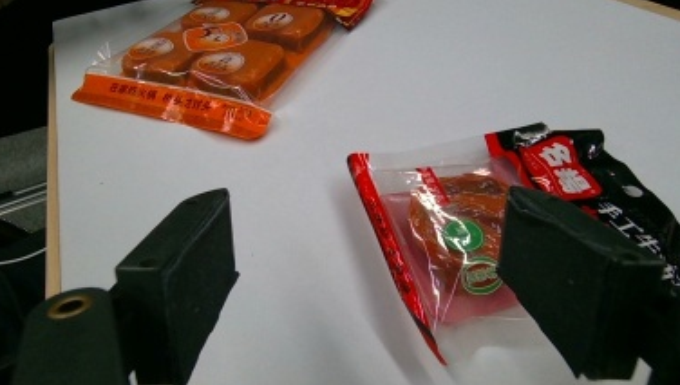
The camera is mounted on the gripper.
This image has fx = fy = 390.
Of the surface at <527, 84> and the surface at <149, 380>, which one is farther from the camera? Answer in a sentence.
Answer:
Comparing the surface at <527, 84> and the surface at <149, 380>, the more distant object is the surface at <527, 84>.
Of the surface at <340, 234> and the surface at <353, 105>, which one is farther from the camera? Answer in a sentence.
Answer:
Comparing the surface at <340, 234> and the surface at <353, 105>, the more distant object is the surface at <353, 105>.
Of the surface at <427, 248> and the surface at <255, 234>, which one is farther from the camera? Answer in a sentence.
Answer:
Comparing the surface at <427, 248> and the surface at <255, 234>, the more distant object is the surface at <255, 234>.
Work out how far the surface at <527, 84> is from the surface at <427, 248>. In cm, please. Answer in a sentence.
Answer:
Measured point to point, the surface at <527, 84> and the surface at <427, 248> are 18.7cm apart.
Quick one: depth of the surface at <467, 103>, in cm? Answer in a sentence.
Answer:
Along the camera's viewing axis, the surface at <467, 103> is 27.8cm out.
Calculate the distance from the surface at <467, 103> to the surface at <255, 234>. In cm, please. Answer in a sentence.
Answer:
The surface at <467, 103> and the surface at <255, 234> sit about 17.4cm from each other.
